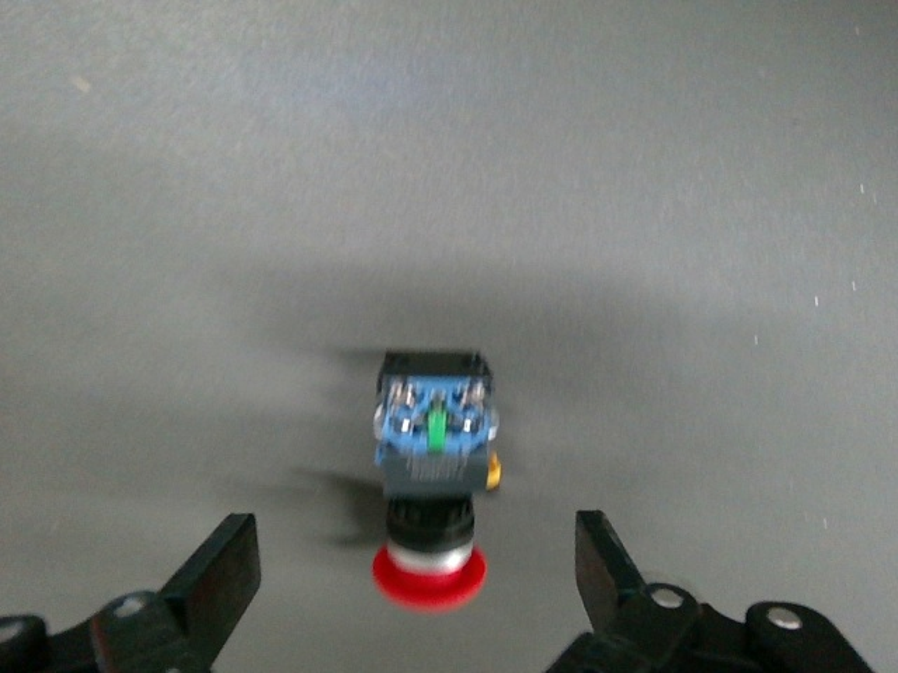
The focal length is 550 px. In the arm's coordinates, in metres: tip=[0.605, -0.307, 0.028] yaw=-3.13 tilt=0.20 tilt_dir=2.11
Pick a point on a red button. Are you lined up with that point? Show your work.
Red button: pixel (431, 478)
Where the gripper would land: (419, 548)
Offset right in the image ≈ 0.004 m
Offset up in the image ≈ 0.024 m
Image right, in the arm's axes = (cos(yaw), sin(yaw)) = (cos(-3.13), sin(-3.13)) = (-1.000, -0.012)
Image up, in the arm's axes = (-sin(yaw), cos(yaw)) = (0.012, -1.000)
Move = offset right × image right + offset up × image up = 0.004 × (-1.000, -0.012) + 0.024 × (0.012, -1.000) = (-0.004, -0.024) m
Target = tip + move = (0.605, -0.307) + (-0.004, -0.024) = (0.601, -0.331) m
Length of the move = √((-0.004)² + (-0.024)²) = 0.024 m
Lined up (within 0.02 m)? 0.024 ≥ 0.02, so no
